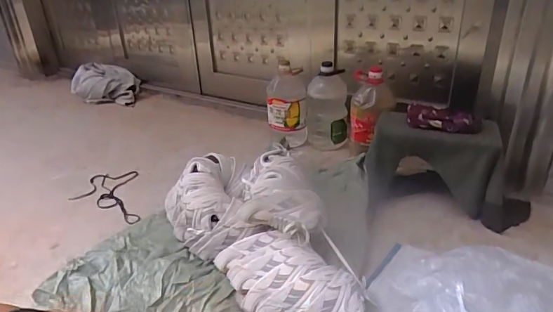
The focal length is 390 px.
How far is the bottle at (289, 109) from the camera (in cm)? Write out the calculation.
Edge pixels: (287, 60), (290, 147)
Physical size ≈ 35.8 cm
Apparent size = √((290 − 287)² + (147 − 60)²) = 87 px
Distance from the camera = focal length × physical size / apparent size = 390 × 35.8 / 87 = 160.5 cm
